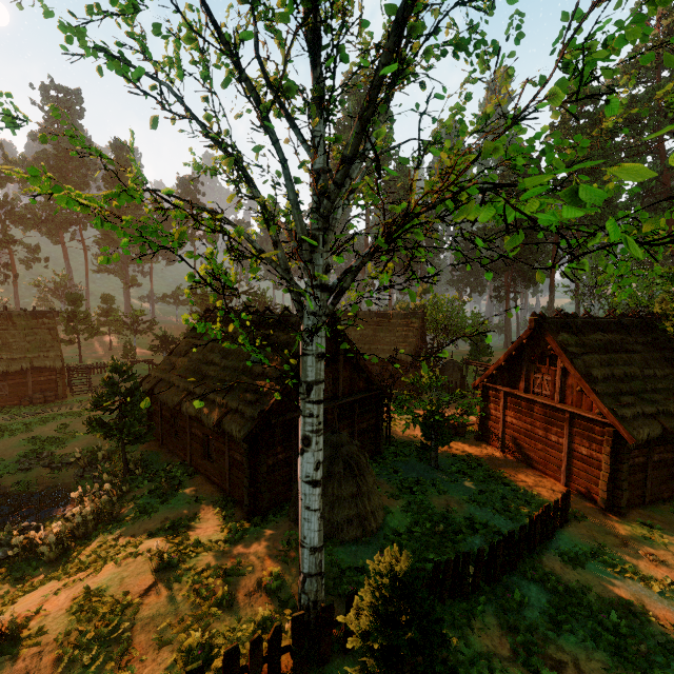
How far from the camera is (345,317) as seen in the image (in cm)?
3972

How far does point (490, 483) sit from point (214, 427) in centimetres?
1283

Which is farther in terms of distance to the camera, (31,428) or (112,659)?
(31,428)

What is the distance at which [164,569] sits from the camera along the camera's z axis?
940 cm

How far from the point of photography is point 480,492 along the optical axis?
15.1 metres

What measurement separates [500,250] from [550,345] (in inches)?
2137

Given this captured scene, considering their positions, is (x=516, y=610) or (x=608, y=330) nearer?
(x=516, y=610)

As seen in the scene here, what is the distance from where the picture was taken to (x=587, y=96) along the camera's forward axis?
11.4 ft

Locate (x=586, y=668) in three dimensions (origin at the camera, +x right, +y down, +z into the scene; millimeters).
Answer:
(5739, 7632, 7766)

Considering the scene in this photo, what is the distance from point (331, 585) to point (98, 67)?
13560 millimetres

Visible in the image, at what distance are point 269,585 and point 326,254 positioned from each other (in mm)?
8666

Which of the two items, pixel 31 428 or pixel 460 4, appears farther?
pixel 31 428

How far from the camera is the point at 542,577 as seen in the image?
10.3 metres

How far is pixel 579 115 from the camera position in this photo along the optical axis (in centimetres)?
5159

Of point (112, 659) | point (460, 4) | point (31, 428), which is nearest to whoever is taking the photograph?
point (460, 4)

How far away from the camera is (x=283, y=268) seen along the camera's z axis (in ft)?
24.9

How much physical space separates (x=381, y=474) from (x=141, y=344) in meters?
53.9

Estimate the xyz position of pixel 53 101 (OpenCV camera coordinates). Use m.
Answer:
(-52.03, -43.15, 61.78)

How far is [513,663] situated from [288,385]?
10131 mm

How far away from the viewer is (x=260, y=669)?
621cm

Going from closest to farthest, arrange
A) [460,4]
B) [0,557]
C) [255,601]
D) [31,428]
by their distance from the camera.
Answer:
[460,4]
[255,601]
[0,557]
[31,428]

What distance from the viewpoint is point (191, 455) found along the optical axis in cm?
1734

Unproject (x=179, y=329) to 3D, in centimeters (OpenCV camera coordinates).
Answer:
(-2967, -149, 6350)
